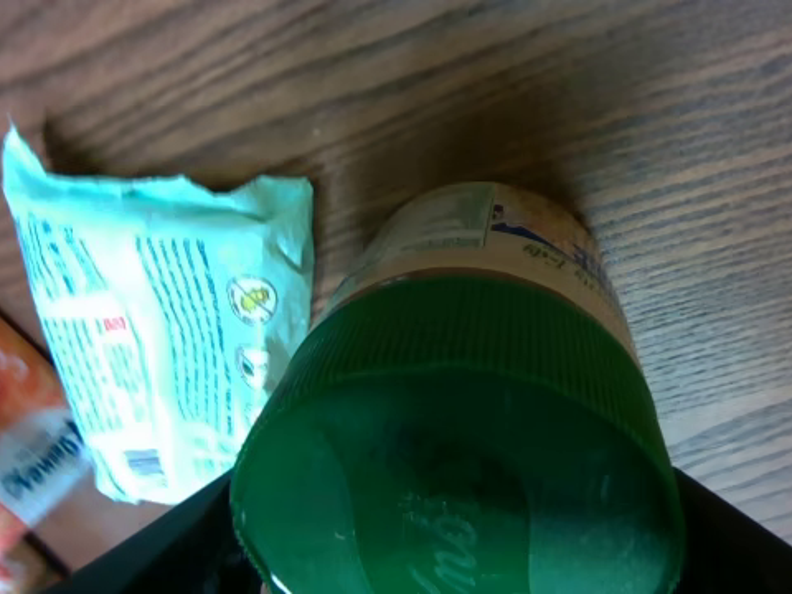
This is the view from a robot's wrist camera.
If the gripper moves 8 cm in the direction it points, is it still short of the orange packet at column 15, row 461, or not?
nope

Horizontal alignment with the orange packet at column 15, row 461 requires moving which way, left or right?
left

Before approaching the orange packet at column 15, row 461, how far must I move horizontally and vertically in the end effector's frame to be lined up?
13.2 cm to the left and 3.8 cm down

